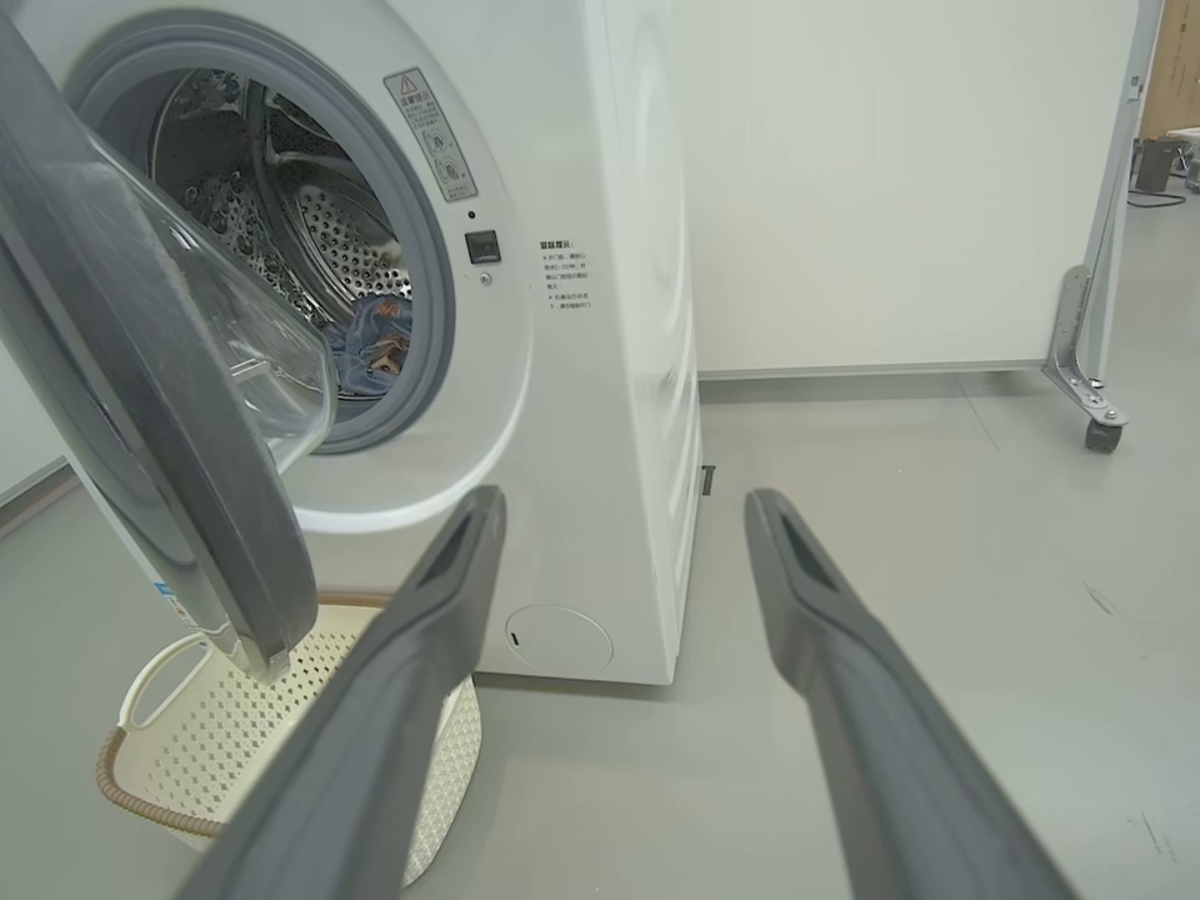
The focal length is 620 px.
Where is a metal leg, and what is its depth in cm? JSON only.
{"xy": [1104, 433], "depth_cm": 83.0}
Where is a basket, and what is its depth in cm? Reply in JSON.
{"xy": [181, 760], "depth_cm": 52.5}
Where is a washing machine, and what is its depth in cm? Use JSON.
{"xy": [404, 154], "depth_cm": 36.8}
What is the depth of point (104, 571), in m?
0.94
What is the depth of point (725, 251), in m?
0.94
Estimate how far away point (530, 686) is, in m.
0.65
